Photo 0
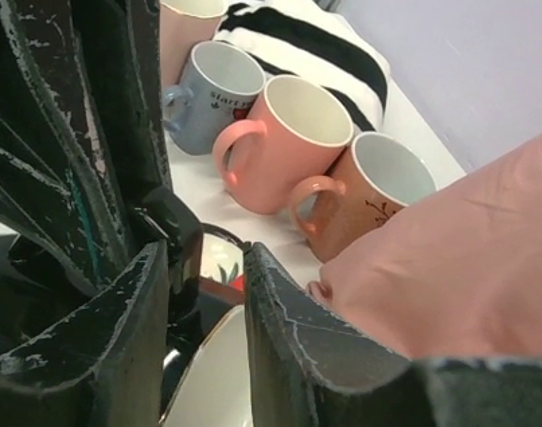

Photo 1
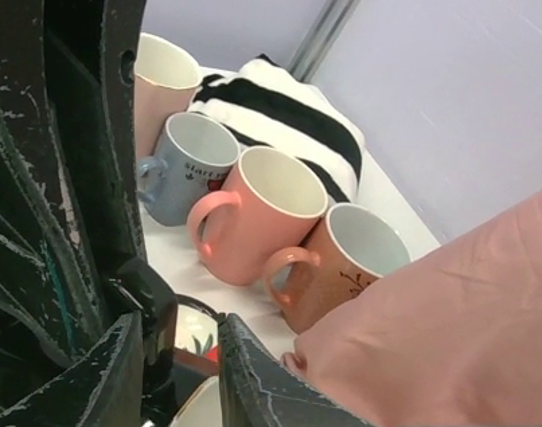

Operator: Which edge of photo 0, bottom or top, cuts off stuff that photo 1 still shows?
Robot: Top
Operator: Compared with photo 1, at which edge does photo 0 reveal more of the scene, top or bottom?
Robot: Bottom
